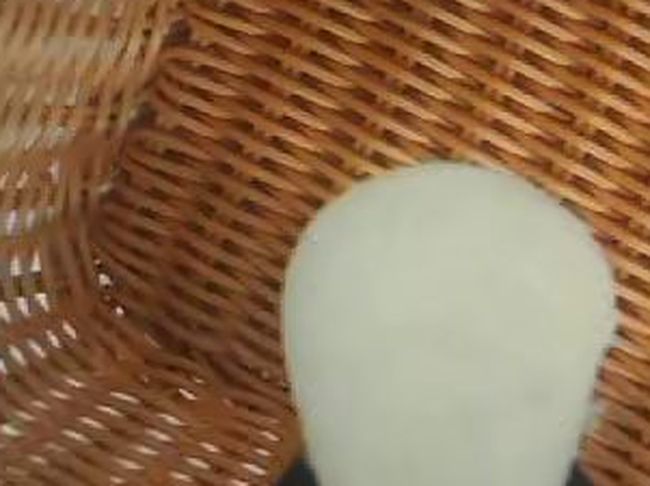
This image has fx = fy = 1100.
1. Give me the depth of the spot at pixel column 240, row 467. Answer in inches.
Approx. 9.5 in.
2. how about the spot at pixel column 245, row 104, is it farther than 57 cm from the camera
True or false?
False.
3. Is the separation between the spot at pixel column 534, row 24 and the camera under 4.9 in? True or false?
False.
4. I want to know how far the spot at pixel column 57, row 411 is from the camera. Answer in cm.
Approx. 24.4 cm.
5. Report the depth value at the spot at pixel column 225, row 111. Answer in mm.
Approx. 254 mm.
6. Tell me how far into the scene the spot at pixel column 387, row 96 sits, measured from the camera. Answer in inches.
Approx. 9.5 in.
